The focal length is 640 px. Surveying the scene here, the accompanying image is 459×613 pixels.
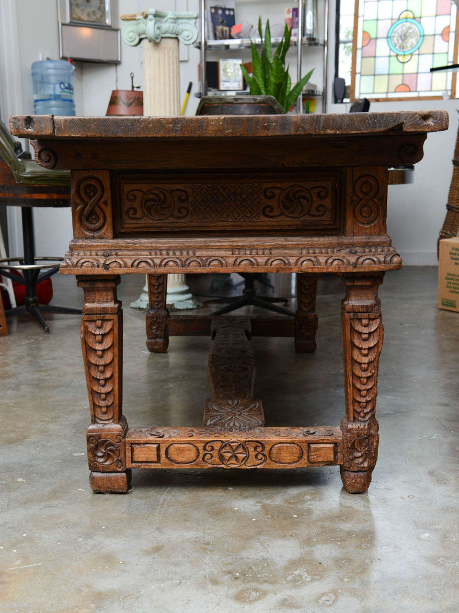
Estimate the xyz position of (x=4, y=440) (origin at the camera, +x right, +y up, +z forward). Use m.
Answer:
(-0.72, -0.43, 2.04)

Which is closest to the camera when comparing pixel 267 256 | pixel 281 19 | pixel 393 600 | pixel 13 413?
pixel 393 600

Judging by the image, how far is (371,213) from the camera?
1.54m

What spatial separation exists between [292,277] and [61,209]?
85.8 inches

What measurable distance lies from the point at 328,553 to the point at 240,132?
92 centimetres

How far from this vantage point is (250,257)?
1.54m

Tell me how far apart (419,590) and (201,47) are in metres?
5.12

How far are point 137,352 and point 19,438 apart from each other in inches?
43.4

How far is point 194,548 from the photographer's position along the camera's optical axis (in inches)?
55.2

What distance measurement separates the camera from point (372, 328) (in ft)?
5.24

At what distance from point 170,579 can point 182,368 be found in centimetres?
159

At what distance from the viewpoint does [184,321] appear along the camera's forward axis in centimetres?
312

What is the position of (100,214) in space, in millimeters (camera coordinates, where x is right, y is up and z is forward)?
(-309, 221, 1539)

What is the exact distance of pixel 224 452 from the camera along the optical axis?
1.64 meters

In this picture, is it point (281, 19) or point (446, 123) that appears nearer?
point (446, 123)

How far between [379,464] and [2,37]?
4602 millimetres

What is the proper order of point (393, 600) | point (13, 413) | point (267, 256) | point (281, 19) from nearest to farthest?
point (393, 600)
point (267, 256)
point (13, 413)
point (281, 19)

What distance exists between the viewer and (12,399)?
2430mm

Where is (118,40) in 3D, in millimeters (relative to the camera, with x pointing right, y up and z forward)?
(-1023, 2440, 5879)

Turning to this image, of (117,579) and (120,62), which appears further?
(120,62)

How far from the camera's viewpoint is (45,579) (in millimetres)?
1288

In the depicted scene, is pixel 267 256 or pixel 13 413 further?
pixel 13 413

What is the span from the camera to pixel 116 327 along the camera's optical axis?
163cm
